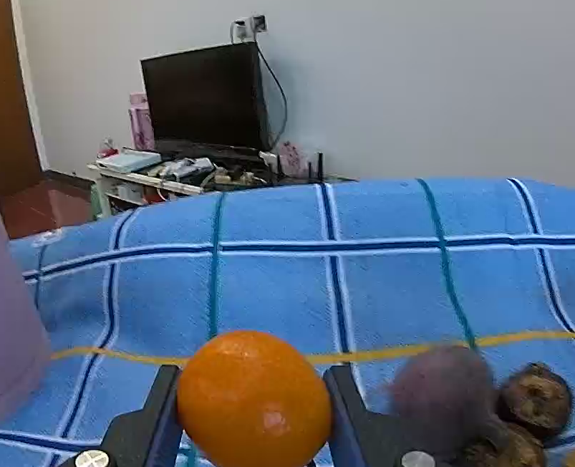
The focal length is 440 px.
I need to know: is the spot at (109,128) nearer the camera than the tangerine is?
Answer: no
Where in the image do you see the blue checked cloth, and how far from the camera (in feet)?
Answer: (389,273), 0.9 ft
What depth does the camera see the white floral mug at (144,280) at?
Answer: I can't see the white floral mug here.
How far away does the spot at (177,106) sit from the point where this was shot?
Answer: 6.5 ft
